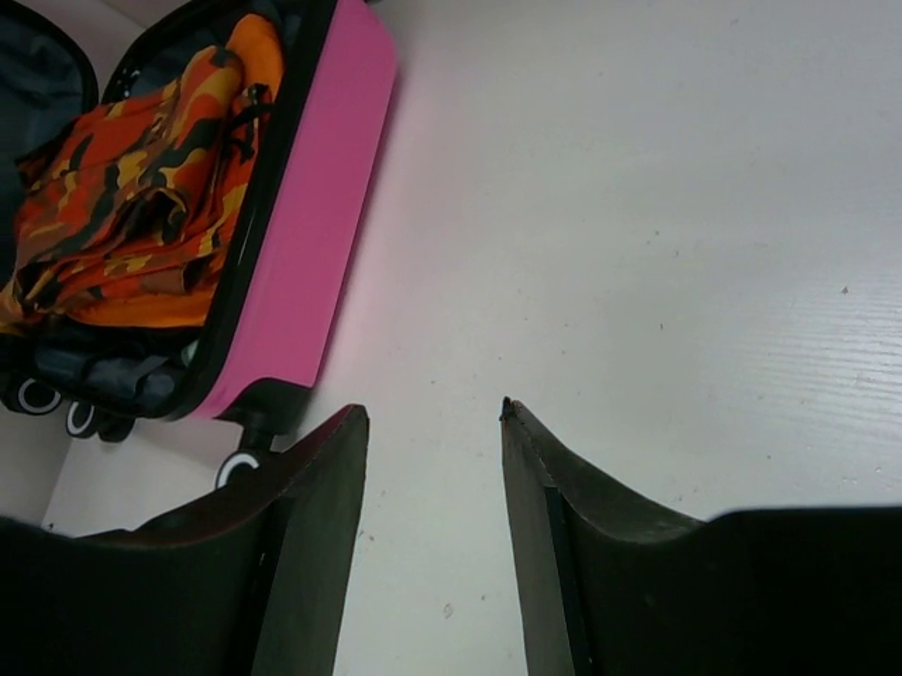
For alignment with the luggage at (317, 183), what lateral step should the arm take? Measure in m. 0.098 left
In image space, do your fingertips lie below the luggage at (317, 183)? yes
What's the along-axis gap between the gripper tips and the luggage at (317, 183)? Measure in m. 0.287
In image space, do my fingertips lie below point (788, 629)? no
